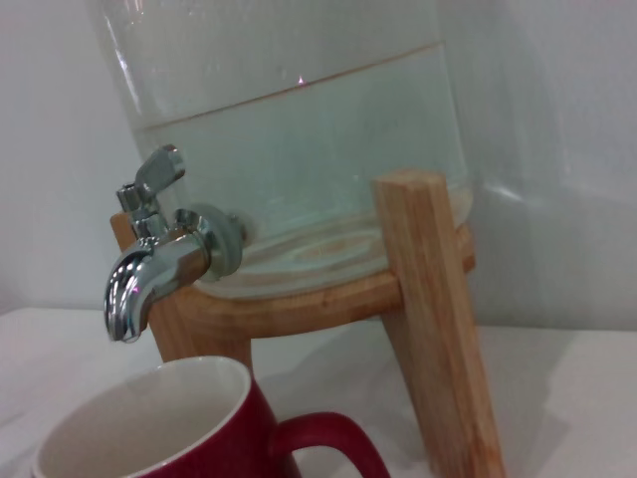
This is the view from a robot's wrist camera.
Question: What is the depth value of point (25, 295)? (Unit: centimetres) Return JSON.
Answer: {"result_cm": 75}

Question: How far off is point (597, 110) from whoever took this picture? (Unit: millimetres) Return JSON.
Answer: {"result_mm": 318}

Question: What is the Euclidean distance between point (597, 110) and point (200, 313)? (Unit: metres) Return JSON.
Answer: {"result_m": 0.23}

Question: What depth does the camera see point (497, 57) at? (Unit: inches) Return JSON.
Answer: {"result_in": 13}

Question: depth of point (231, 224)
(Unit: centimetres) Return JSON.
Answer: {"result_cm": 25}

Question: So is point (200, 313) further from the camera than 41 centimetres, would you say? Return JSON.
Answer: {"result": false}

